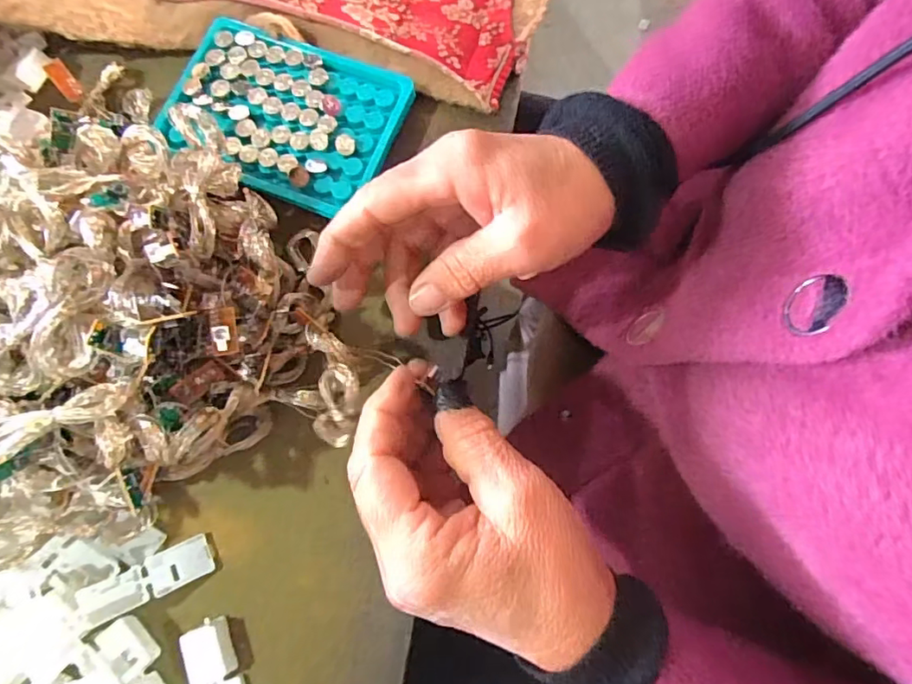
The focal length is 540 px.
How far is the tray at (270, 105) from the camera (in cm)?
31.4
